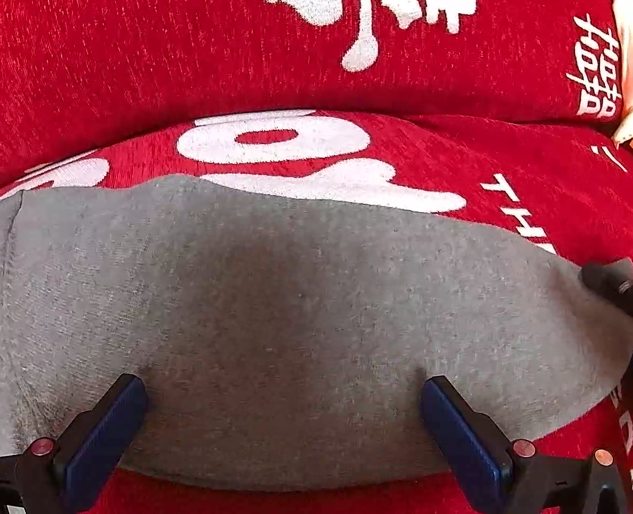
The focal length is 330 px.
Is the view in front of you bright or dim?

Bright

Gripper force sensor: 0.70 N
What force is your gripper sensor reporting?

0.70 N

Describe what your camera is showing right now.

A piece of grey fabric lies on red cloth with white lettering, with dark gripper fingers reaching in from the lower edge.

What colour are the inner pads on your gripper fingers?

Dark blue

The surface at (405, 331) — depth? No need to be exact.

5 in

Measure the straight-line distance from the surface at (475, 500) to the surface at (51, 163). No need to be exact.

13 in

Please give distance of the point located at (279, 324) from the point located at (66, 52). No need to be exact.

9 in

